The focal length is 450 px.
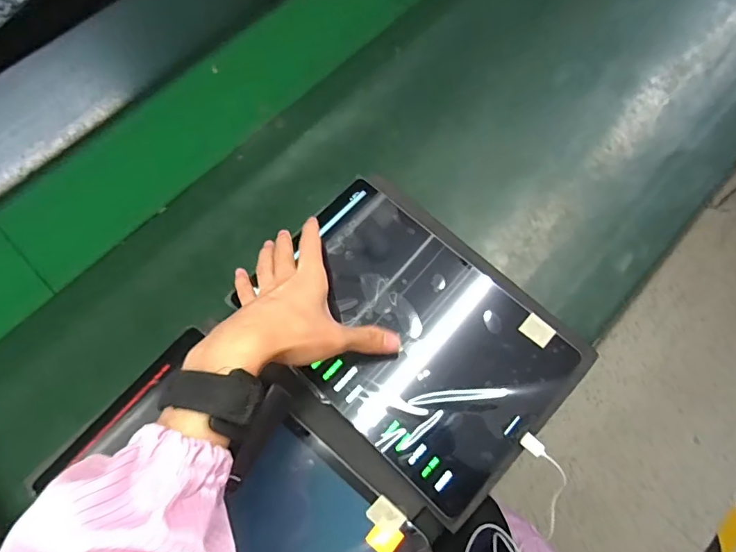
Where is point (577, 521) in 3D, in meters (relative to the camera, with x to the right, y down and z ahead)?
(0.467, 0.548, 0.984)

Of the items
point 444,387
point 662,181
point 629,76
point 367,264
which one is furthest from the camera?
point 629,76

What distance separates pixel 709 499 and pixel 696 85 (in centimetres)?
96.3

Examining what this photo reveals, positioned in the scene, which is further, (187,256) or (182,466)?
(187,256)

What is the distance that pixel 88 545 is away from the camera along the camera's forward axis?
17.8 centimetres

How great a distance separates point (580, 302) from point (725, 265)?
1.039 metres

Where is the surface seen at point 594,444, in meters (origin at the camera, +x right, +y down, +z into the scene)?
(0.536, 0.398, 1.050)

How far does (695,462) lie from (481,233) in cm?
99.1

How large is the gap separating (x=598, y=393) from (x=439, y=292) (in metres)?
0.888

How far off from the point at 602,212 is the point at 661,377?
875 millimetres

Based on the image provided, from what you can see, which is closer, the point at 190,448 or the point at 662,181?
the point at 190,448

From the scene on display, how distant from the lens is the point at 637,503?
994mm

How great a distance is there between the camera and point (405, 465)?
33.8cm

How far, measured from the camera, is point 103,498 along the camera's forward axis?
19.7cm

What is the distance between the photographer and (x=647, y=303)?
3.752ft

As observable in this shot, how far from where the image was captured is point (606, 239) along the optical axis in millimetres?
434

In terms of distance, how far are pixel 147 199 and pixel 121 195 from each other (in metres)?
0.028

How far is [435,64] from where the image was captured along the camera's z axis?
524 millimetres

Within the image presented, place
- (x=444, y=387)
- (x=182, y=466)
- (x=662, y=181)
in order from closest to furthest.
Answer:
1. (x=182, y=466)
2. (x=444, y=387)
3. (x=662, y=181)

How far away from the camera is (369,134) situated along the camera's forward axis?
1.578ft

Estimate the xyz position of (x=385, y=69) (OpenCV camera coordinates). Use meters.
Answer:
(0.020, -0.233, 0.516)

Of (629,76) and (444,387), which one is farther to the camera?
(629,76)

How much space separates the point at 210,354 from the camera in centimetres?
26.2
